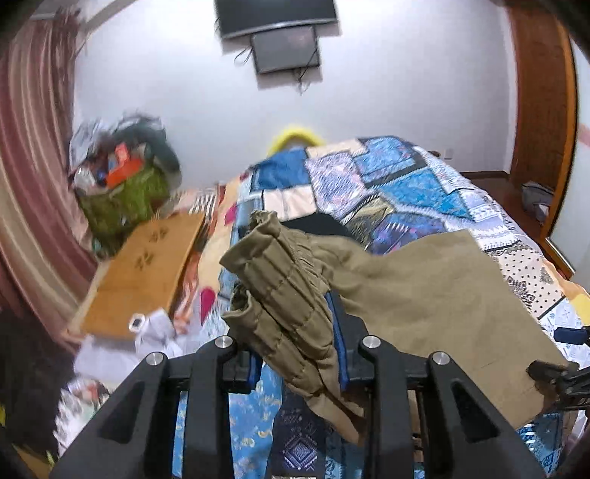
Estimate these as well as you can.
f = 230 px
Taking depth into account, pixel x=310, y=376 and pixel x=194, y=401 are 5 cm apart.
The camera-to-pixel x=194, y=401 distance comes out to 5 cm.
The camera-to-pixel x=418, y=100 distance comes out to 131 cm.
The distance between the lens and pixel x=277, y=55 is 109 cm.
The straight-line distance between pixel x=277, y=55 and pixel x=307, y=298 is 152 cm.
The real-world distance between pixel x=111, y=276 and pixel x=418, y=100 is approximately 202 cm.
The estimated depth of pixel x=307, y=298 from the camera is 9 cm.
